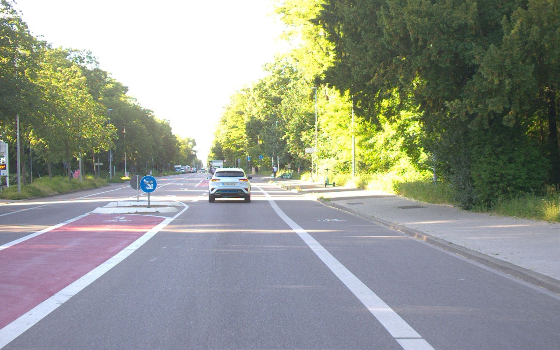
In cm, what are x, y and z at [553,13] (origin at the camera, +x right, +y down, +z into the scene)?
(631, -359, 2294)

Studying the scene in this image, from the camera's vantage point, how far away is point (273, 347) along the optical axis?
27.3 ft

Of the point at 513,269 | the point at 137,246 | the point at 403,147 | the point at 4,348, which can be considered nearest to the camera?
the point at 4,348

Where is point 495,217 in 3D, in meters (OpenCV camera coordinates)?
(5.39, 1.13, 24.76)

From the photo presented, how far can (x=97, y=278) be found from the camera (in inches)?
534

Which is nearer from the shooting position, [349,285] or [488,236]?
[349,285]

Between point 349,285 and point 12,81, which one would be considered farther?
point 12,81

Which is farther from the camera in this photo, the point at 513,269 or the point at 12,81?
the point at 12,81

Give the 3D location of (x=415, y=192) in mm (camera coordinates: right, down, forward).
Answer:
(5662, 841, 41310)

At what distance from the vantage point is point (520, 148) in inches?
1076

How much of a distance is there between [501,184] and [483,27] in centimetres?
456

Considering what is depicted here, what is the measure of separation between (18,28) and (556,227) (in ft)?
86.5

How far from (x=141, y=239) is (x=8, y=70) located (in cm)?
2301

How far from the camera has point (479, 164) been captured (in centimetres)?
2831

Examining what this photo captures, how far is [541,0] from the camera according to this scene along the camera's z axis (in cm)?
2284

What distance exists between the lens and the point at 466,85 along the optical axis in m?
28.0

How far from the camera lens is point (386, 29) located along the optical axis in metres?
27.0

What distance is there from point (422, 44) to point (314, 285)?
43.4ft

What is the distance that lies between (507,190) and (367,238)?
7.75 m

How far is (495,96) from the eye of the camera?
25009 mm

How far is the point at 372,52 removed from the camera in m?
26.2

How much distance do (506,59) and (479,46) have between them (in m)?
1.37

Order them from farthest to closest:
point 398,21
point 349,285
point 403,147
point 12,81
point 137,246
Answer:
1. point 403,147
2. point 12,81
3. point 398,21
4. point 137,246
5. point 349,285
